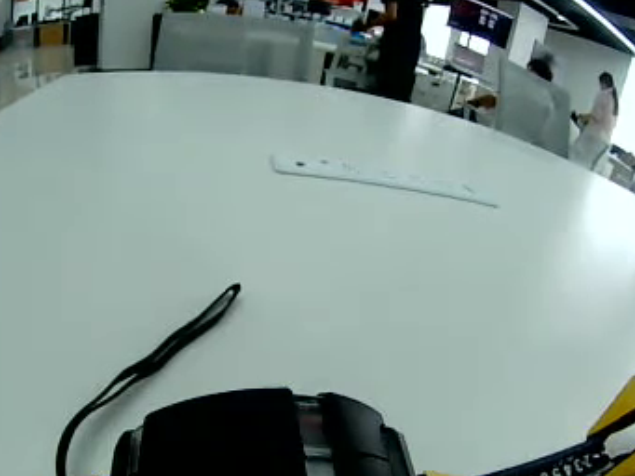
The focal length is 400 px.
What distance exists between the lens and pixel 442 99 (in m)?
3.59

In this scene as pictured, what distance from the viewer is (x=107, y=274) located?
8.80 inches

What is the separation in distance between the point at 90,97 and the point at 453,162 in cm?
61.0

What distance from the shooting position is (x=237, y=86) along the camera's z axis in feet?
2.47

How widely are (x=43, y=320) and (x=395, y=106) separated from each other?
881mm

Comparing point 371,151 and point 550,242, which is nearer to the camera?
point 550,242

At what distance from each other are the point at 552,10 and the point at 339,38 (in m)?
4.56

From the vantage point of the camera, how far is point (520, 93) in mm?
1256

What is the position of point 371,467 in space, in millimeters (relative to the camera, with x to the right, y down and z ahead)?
(13, 50, 77)

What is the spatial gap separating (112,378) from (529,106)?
60.66 inches

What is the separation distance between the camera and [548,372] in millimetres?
235

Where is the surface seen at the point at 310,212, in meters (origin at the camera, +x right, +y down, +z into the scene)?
(-0.006, -0.022, 0.343)

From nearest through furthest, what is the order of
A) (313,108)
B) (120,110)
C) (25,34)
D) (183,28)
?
1. (120,110)
2. (313,108)
3. (183,28)
4. (25,34)

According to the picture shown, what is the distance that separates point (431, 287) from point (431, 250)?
0.191ft

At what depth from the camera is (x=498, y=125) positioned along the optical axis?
1233mm

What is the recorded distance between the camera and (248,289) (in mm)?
241

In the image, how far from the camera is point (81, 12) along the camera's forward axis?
13.742 ft

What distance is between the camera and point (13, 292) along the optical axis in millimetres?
188

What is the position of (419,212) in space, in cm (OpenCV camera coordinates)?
(10.6, -2.7, 39.9)

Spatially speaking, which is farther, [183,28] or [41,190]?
[183,28]

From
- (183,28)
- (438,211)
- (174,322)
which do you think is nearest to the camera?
(174,322)

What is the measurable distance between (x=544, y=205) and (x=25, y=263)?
67.4cm

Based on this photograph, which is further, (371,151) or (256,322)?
(371,151)
